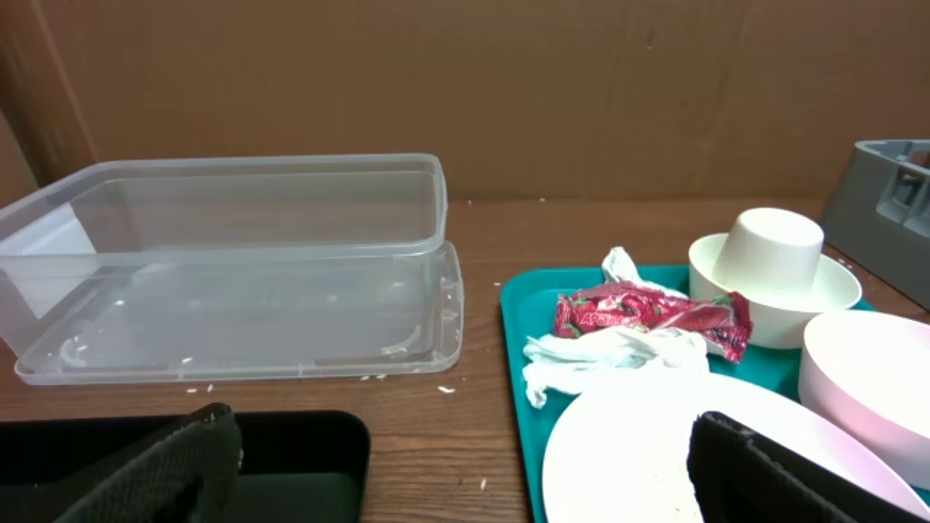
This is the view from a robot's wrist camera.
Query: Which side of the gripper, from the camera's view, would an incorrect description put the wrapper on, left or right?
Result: left
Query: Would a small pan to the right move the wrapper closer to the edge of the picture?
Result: no
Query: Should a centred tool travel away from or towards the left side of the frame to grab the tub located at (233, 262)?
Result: towards
